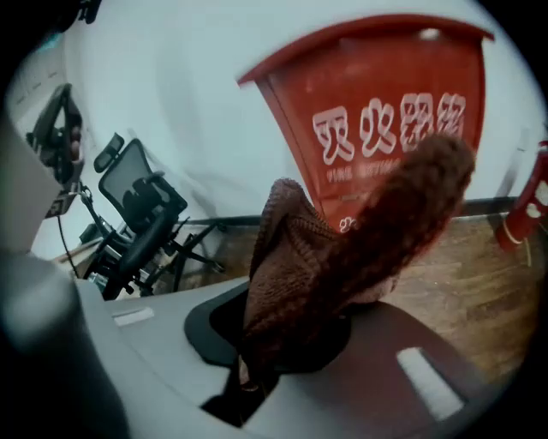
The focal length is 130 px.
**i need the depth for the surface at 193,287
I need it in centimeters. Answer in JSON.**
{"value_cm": 71.9}

